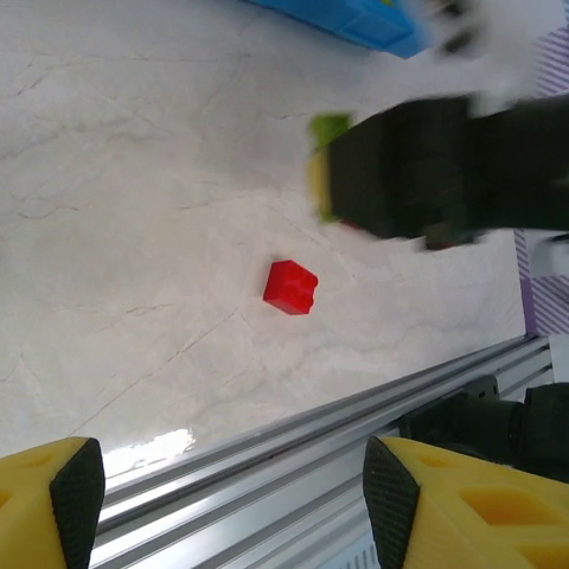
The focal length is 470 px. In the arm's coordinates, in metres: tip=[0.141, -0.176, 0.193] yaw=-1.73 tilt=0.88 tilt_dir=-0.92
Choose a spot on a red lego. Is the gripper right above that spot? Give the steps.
Red lego: at (291, 285)
Going straight down, the gripper lands at: (0, 398)
Offset right in the image ≈ 0.185 m
Offset up in the image ≈ 0.070 m
Image right, in the arm's axes = (cos(yaw), sin(yaw)) = (cos(-1.73), sin(-1.73)) = (-0.159, -0.987)
Image up, in the arm's axes = (-sin(yaw), cos(yaw)) = (0.987, -0.159)
Move = offset right · image right + offset up · image up = 0.185 · (-0.159, -0.987) + 0.070 · (0.987, -0.159) = (0.040, -0.194) m
Goal = tip + move = (0.141, -0.176) + (0.040, -0.194) = (0.181, -0.370) m
Distance to move = √(0.040² + (-0.194)²) = 0.198 m
Lined up (within 0.02 m)? 0.198 ≥ 0.02, so no
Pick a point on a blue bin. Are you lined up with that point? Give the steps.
Blue bin: at (375, 24)
Going straight down, the gripper lands at: (0, 398)
Offset right in the image ≈ 0.260 m
Offset up in the image ≈ 0.294 m
Image right, in the arm's axes = (cos(yaw), sin(yaw)) = (cos(-1.73), sin(-1.73)) = (-0.159, -0.987)
Image up, in the arm's axes = (-sin(yaw), cos(yaw)) = (0.987, -0.159)
Move = offset right · image right + offset up · image up = 0.260 · (-0.159, -0.987) + 0.294 · (0.987, -0.159) = (0.249, -0.303) m
Goal = tip + move = (0.141, -0.176) + (0.249, -0.303) = (0.390, -0.479) m
Distance to move = √(0.249² + (-0.303)²) = 0.392 m
Lined up (within 0.02 m)? 0.392 ≥ 0.02, so no
